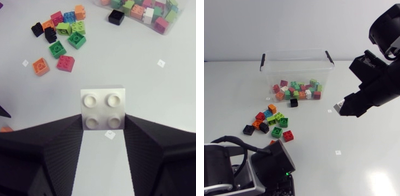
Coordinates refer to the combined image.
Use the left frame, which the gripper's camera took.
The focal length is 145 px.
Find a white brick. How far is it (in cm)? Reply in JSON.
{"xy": [105, 108], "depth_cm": 9.6}
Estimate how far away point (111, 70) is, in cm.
32.2
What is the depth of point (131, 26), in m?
0.354
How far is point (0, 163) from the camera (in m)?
0.032
